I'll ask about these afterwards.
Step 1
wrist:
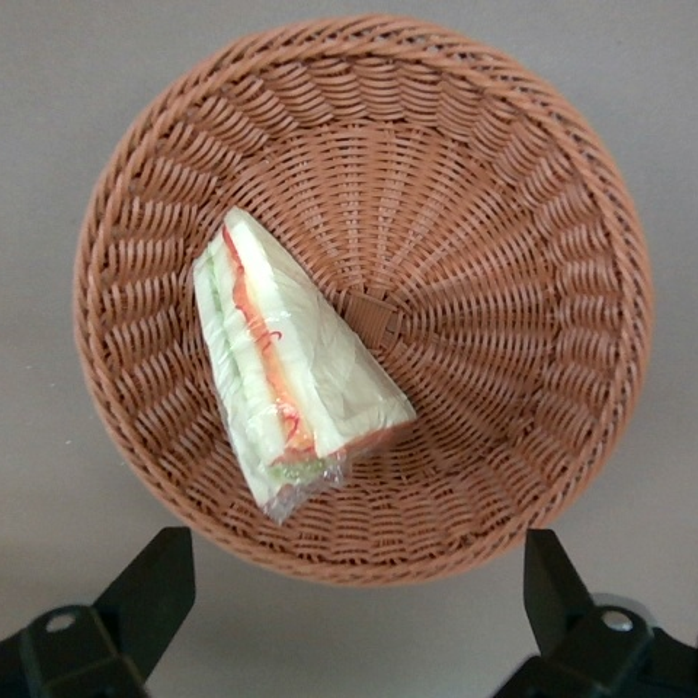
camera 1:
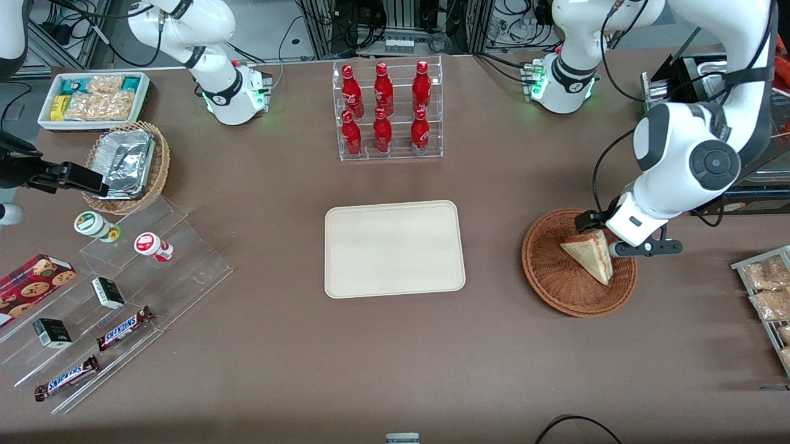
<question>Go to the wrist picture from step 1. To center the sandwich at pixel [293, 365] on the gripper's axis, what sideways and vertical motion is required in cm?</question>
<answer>Correction is 3.5 cm to the left and 3.5 cm up.</answer>
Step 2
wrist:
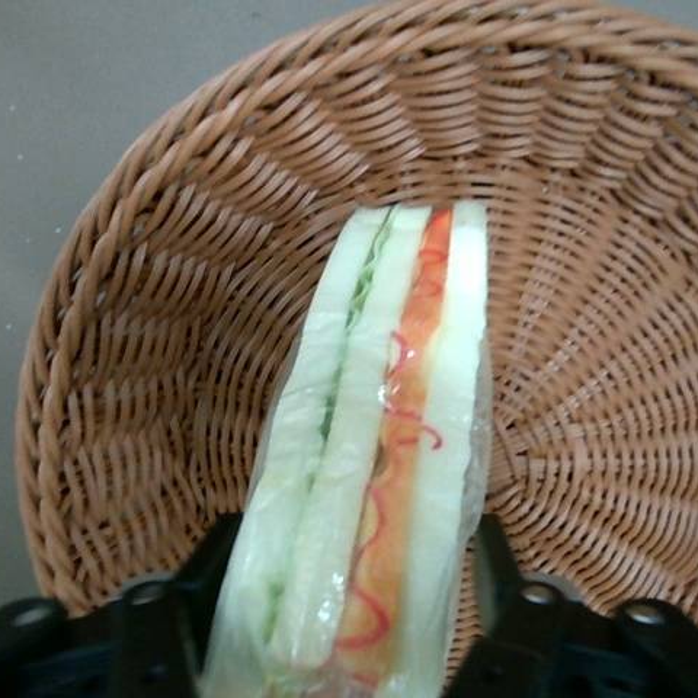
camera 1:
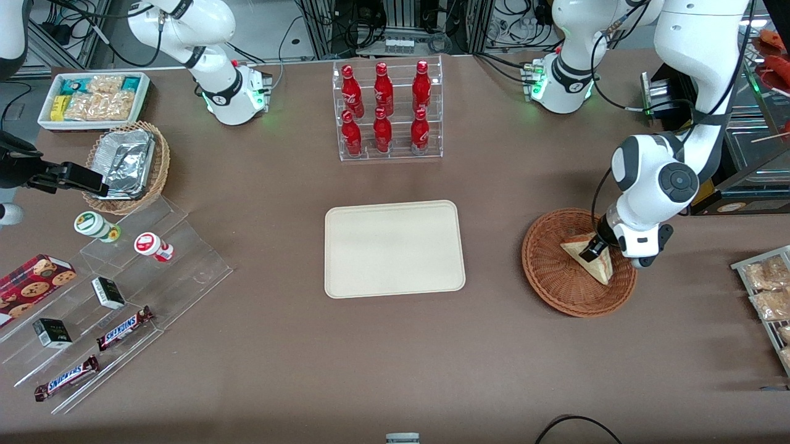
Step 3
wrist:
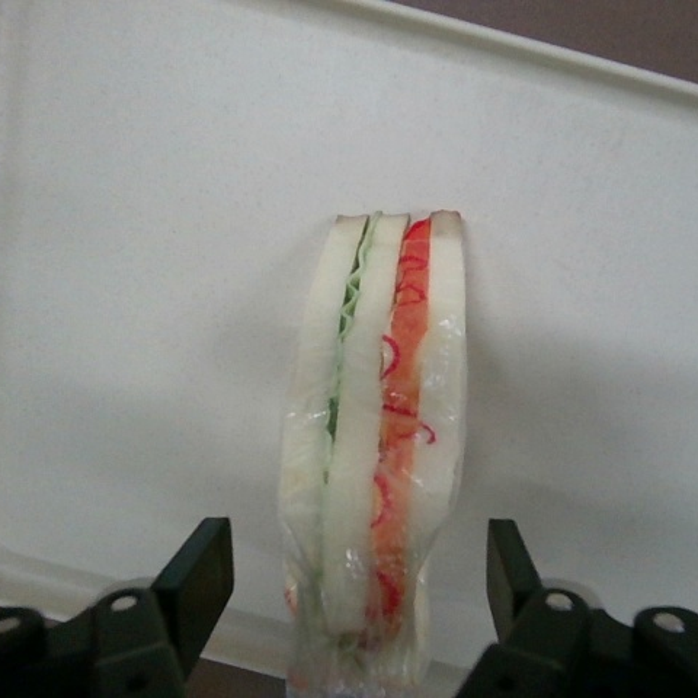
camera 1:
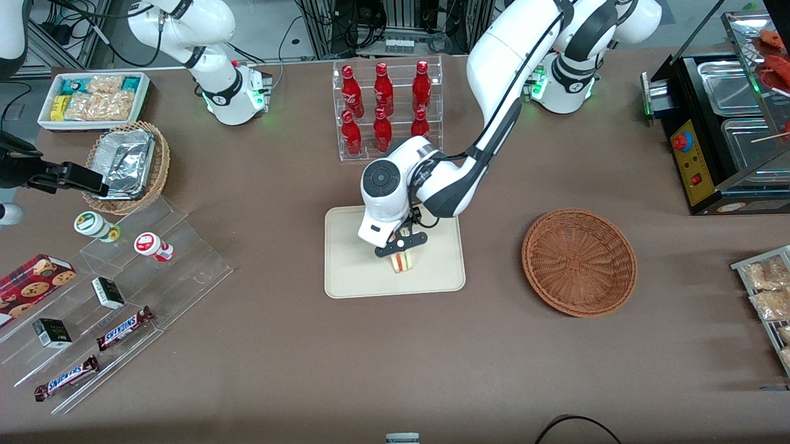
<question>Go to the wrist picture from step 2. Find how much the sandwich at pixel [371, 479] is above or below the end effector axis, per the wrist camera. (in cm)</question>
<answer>Around 3.0 cm up, I think.</answer>
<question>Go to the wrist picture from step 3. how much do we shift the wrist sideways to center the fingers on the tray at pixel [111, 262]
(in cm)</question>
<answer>Probably 10.1 cm to the left.</answer>
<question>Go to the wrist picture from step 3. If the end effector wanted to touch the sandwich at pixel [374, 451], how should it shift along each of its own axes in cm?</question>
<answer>0.4 cm to the right, 2.8 cm up and 0.5 cm back in the gripper frame.</answer>
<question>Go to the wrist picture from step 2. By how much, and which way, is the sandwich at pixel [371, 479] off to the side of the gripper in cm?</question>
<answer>Close to 0.4 cm to the right.</answer>
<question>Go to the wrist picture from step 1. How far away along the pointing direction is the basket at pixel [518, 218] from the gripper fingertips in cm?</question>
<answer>16.6 cm or so.</answer>
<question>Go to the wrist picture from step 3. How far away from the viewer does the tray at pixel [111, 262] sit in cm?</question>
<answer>That's 21.7 cm.</answer>
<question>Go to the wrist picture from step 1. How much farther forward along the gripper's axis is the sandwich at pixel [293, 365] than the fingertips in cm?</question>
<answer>Around 8.3 cm forward.</answer>
